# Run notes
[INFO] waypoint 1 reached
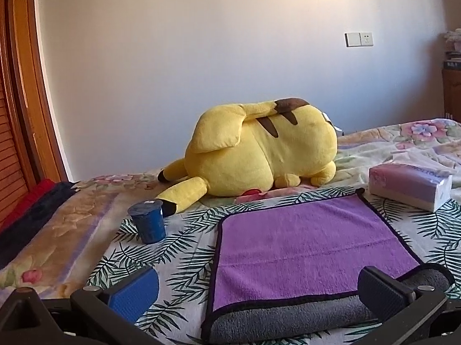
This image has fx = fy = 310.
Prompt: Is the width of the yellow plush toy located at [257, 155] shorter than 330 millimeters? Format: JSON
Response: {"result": true}

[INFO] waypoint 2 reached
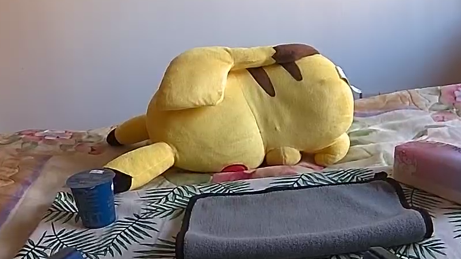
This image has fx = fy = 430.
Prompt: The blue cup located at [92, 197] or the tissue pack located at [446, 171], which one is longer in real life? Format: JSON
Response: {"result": "tissue pack"}

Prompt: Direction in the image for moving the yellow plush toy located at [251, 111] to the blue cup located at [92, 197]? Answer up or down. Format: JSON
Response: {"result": "down"}

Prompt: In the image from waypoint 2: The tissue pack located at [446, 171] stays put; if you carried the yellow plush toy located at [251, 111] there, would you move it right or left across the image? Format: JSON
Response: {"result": "right"}

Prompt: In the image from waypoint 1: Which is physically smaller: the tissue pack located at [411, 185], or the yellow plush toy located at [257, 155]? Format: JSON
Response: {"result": "tissue pack"}

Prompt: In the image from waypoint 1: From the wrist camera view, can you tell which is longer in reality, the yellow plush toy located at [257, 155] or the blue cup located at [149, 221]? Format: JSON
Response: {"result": "yellow plush toy"}

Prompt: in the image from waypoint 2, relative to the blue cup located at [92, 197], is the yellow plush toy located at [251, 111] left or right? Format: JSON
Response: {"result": "right"}

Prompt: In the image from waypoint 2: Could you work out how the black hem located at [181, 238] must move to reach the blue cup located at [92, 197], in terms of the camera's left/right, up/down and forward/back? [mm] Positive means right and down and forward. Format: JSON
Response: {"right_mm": -123, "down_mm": -35, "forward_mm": 78}

